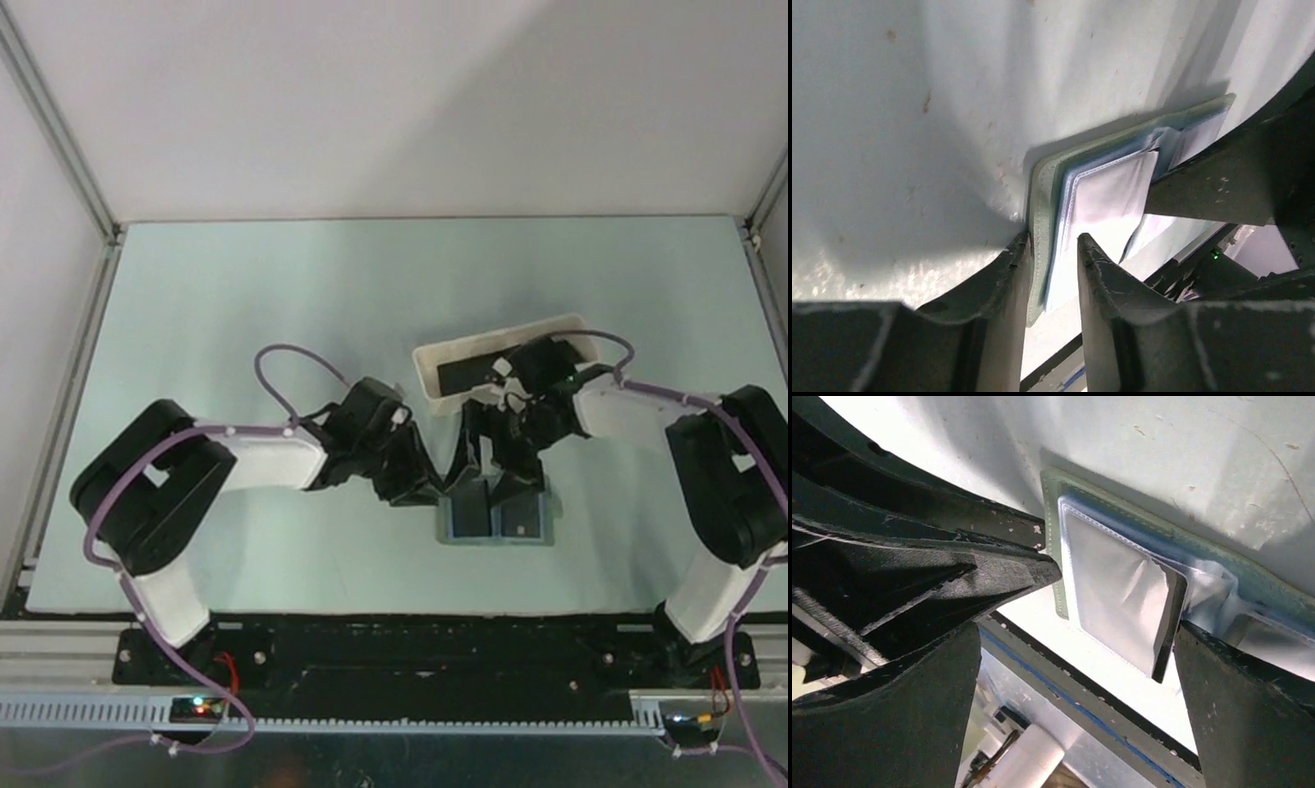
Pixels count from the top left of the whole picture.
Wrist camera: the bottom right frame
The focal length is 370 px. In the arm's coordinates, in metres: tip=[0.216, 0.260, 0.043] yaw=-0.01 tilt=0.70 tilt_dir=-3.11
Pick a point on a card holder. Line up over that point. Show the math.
Card holder: at (1243, 582)
Going straight down, the gripper lands at: (1111, 592)
Gap right in the picture ≈ 0.045 m
Gap up in the picture ≈ 0.039 m
Picture right, in the arm's axes = (cos(yaw), sin(yaw)) = (cos(-0.01), sin(-0.01)) = (1.000, -0.010)
Picture up, in the arm's axes = (-sin(yaw), cos(yaw)) = (0.010, 1.000)
Move = gap right * picture right + gap up * picture up = 0.045 * (1.000, -0.010) + 0.039 * (0.010, 1.000) = (0.045, 0.039) m
New position = tip + move = (0.216, 0.260) + (0.045, 0.039) = (0.261, 0.299) m
Distance to move = sqrt(0.045^2 + 0.039^2) = 0.060 m
Lined up before the move (within 0.02 m)? 0.060 >= 0.02, so no
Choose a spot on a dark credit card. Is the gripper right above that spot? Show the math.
Dark credit card: at (1170, 623)
Going straight down, the gripper lands at: (1111, 592)
Gap right in the picture ≈ 0.030 m
Gap up in the picture ≈ 0.005 m (as if seen from straight overhead; perspective puts the point's pixel below the landing spot)
Picture right, in the arm's axes = (cos(yaw), sin(yaw)) = (cos(-0.01), sin(-0.01)) = (1.000, -0.010)
Picture up, in the arm's axes = (-sin(yaw), cos(yaw)) = (0.010, 1.000)
Move = gap right * picture right + gap up * picture up = 0.030 * (1.000, -0.010) + 0.005 * (0.010, 1.000) = (0.030, 0.005) m
New position = tip + move = (0.216, 0.260) + (0.030, 0.005) = (0.246, 0.265) m
Distance to move = sqrt(0.030^2 + 0.005^2) = 0.030 m
Lined up (within 0.02 m)? 0.030 >= 0.02, so no
